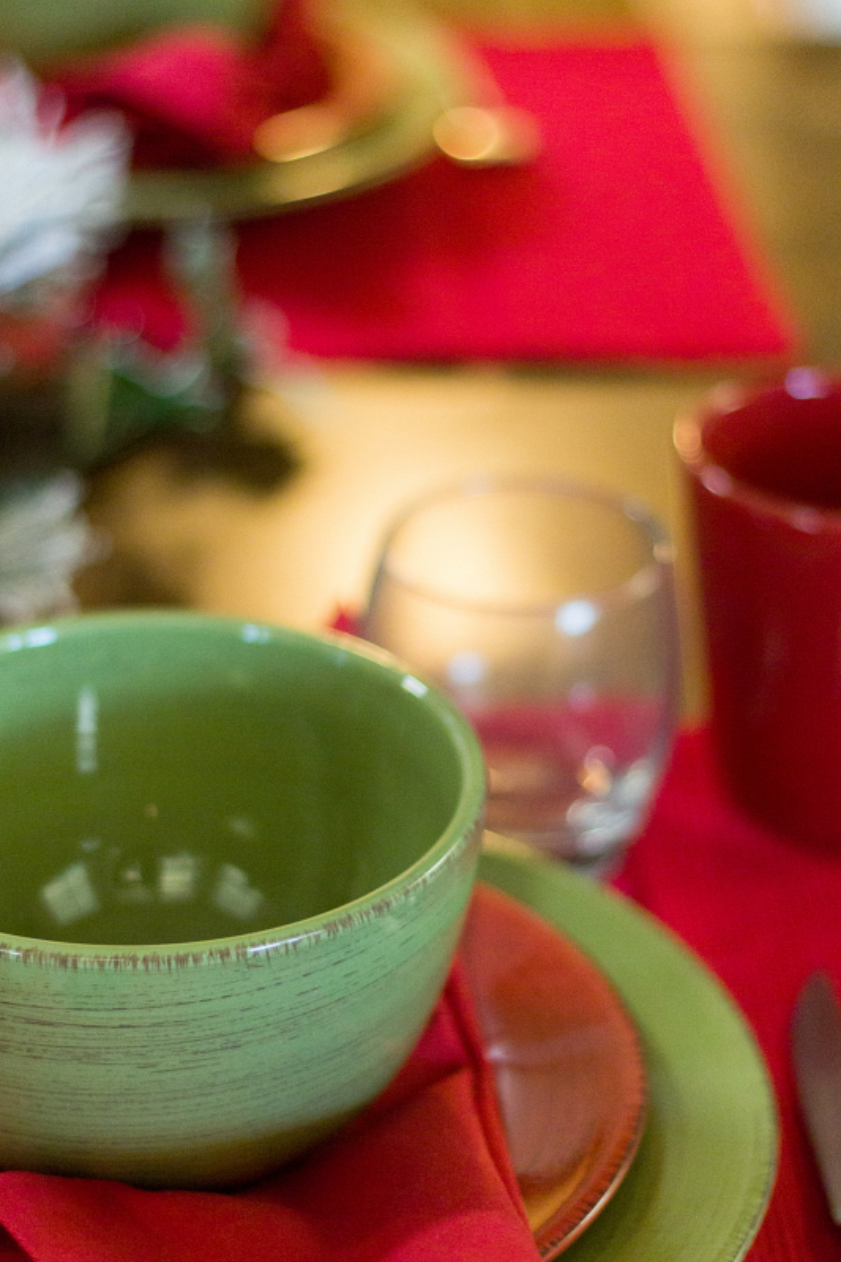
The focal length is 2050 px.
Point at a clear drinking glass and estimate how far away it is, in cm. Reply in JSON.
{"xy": [541, 649], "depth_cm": 50.0}
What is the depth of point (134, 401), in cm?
68.2
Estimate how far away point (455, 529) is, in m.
0.553
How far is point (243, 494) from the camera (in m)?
0.664
